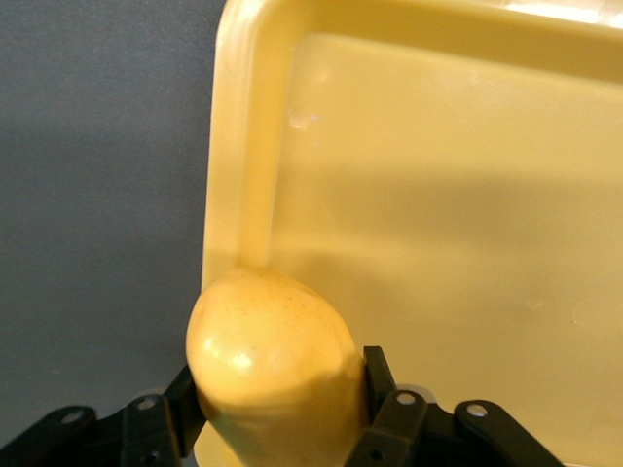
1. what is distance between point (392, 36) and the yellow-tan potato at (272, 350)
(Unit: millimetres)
132 millimetres
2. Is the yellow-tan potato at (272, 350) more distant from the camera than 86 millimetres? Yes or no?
yes
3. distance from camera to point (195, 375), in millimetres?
122 millimetres
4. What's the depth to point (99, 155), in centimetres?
17.6 centimetres
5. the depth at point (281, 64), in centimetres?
15.3 centimetres
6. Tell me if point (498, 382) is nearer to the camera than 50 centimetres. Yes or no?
yes
